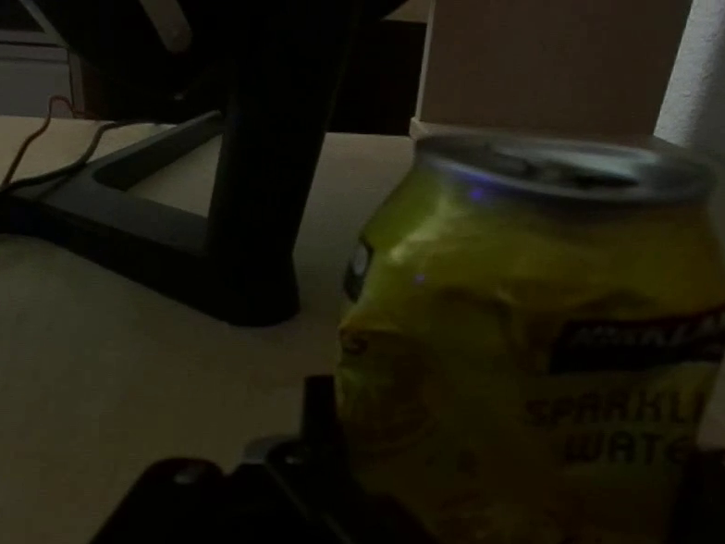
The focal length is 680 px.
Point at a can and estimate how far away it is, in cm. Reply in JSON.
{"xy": [533, 329], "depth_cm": 11.1}
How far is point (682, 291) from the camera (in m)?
0.109
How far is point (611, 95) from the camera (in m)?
0.652
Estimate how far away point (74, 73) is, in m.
1.263
